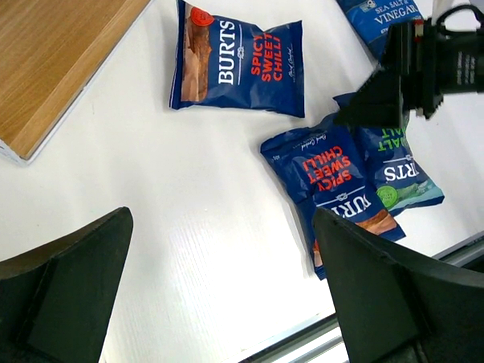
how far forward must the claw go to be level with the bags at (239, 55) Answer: 10.9 inches
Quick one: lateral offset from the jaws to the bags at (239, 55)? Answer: right by 0.5 inches
